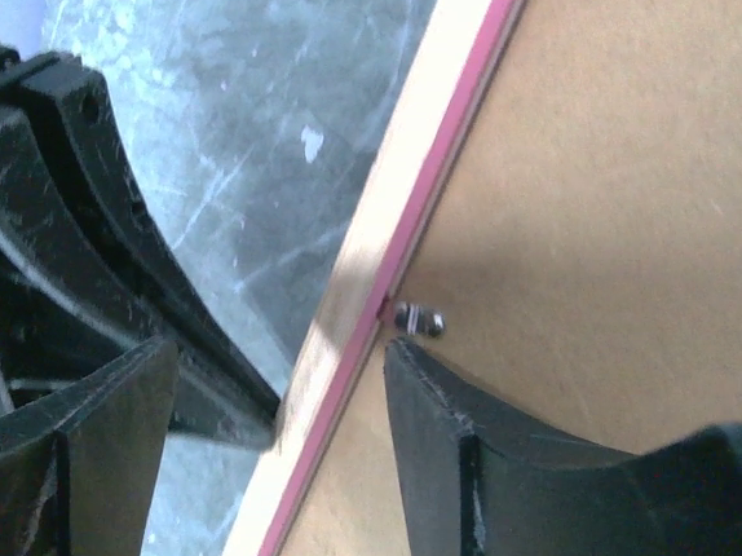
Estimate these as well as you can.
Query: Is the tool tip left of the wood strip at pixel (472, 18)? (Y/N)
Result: Y
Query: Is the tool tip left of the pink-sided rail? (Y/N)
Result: Y
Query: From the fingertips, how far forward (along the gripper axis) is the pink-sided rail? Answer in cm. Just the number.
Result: 3.8
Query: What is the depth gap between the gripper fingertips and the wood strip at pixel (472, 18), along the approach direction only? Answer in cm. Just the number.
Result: 4.6
